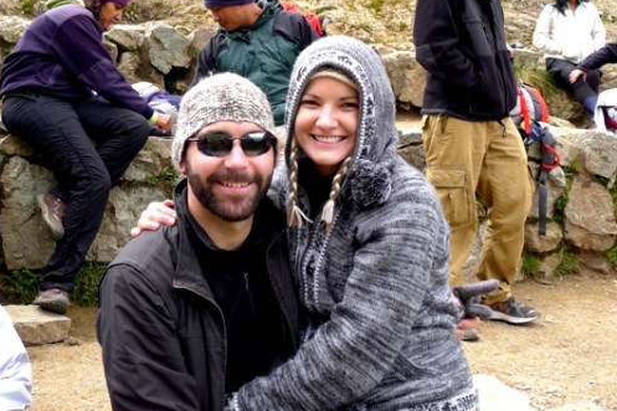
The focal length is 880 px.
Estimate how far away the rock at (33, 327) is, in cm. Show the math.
Edge pixels: (3, 306), (68, 336)
Actual span ≈ 36.5 cm
Span in pixels = √((68 − 3)² + (336 − 306)²) = 72 px
Distance = focal length × actual span / span in pixels = 880 × 36.5 / 72 = 446.1 cm
